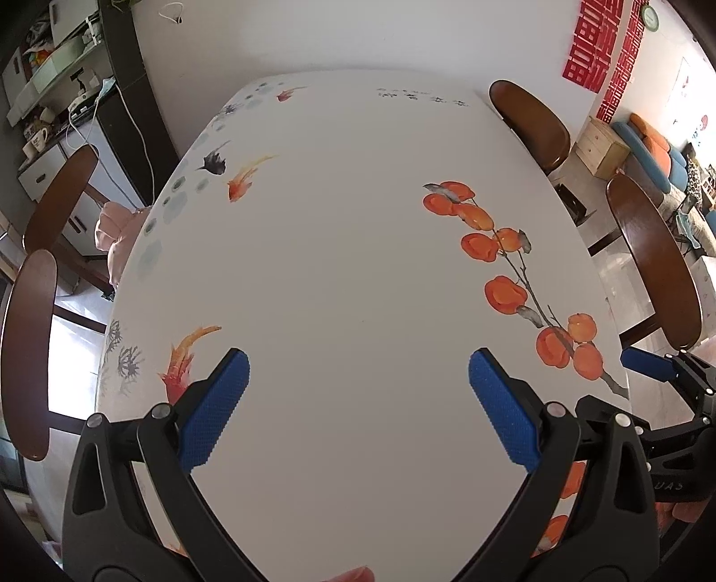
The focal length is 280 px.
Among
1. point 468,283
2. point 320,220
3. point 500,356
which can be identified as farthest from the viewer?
point 320,220

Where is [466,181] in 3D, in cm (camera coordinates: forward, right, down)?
(42.2, 17.9, -17.3)

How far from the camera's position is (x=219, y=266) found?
1.067 ft

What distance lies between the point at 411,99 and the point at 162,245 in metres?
0.662

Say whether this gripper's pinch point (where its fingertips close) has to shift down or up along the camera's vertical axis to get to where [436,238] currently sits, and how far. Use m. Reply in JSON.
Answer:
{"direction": "up", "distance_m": 0.095}

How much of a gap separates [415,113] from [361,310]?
0.516 m

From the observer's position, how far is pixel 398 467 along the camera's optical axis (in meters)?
0.219

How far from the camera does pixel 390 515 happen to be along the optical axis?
7.62 inches

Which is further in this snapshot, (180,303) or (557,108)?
(557,108)

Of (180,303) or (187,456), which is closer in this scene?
(187,456)

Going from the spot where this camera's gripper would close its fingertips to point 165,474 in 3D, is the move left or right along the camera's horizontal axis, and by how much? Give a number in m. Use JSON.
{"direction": "left", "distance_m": 0.049}

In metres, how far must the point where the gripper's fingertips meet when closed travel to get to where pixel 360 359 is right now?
0.149

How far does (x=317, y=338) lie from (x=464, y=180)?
350 mm

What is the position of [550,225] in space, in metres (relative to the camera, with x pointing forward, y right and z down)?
(0.382, 0.323, -0.099)

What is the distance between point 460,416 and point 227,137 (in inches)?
25.61

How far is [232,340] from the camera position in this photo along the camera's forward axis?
278mm

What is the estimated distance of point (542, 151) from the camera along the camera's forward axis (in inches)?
19.50

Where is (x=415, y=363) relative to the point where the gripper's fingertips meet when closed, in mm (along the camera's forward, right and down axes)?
(142, 57, 47)

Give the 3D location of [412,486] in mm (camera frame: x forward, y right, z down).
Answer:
(209, 50, 193)

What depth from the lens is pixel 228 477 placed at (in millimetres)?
203

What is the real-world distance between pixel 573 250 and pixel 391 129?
1.364 feet

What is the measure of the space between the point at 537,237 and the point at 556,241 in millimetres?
42

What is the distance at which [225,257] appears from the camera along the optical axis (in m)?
0.332

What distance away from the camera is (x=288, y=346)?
278mm

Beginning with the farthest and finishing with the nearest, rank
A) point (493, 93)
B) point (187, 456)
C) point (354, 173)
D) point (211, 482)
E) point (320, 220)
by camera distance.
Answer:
point (493, 93), point (354, 173), point (320, 220), point (211, 482), point (187, 456)

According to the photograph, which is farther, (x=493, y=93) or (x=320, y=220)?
(x=493, y=93)

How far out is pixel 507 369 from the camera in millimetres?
267
